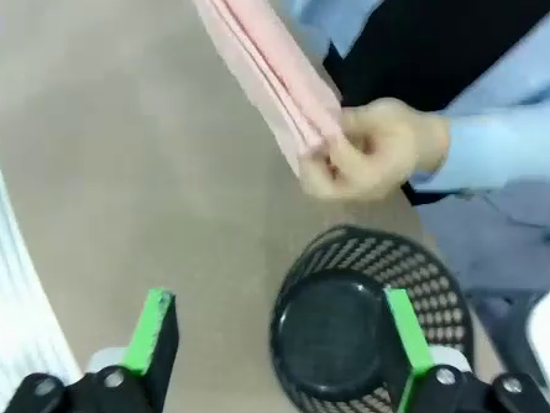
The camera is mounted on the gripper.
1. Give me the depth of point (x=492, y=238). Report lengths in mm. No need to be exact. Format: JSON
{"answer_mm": 1696}
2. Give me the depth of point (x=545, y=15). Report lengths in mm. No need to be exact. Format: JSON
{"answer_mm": 417}
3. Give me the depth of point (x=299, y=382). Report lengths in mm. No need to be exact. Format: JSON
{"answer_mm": 632}
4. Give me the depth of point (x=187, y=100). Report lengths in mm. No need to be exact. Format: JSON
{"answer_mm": 731}
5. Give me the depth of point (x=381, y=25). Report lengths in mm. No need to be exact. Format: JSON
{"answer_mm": 632}
